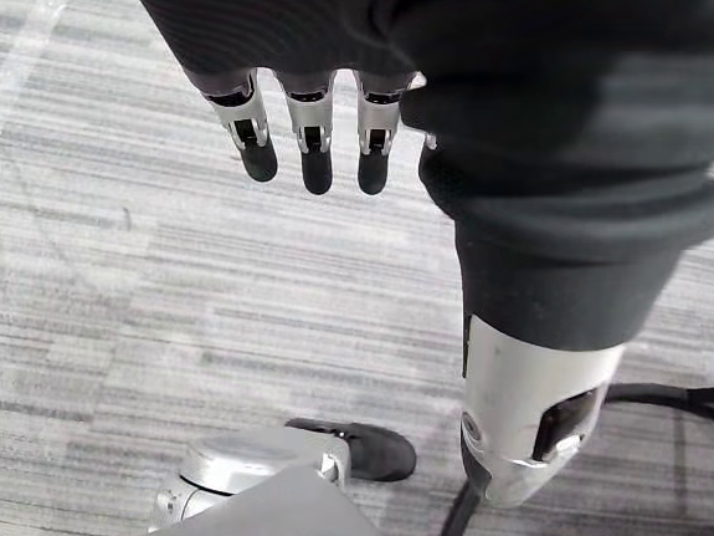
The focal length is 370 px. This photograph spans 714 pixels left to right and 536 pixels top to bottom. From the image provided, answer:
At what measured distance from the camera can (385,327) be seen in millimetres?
568

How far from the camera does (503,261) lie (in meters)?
0.07

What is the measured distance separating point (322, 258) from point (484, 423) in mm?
508

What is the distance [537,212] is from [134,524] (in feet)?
1.92

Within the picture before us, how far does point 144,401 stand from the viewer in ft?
1.63

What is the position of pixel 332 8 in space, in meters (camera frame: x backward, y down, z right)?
(-0.069, -0.047, -0.004)

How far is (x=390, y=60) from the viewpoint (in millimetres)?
93

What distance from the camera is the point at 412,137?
2.320 feet

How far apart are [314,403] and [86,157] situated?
53.1 cm

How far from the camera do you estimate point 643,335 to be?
0.60 m

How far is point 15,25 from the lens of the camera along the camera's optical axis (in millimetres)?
680

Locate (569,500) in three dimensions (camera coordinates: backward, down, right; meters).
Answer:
(-0.510, 0.321, 0.293)

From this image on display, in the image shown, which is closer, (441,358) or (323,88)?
(323,88)

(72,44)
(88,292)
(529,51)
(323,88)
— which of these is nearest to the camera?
(529,51)

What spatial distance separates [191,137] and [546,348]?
2.260ft

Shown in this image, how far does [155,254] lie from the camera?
1.861ft

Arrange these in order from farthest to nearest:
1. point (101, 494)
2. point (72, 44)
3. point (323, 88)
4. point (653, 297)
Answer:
1. point (72, 44)
2. point (101, 494)
3. point (323, 88)
4. point (653, 297)

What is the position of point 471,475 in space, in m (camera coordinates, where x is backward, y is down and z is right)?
(-0.118, 0.066, 0.037)

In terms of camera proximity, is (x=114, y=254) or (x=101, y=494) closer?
(x=101, y=494)

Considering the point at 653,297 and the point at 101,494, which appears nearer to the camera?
the point at 653,297

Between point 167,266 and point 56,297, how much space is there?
15.2 centimetres

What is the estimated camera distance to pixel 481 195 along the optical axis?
0.215 ft

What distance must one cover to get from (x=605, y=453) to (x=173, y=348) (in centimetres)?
63.6
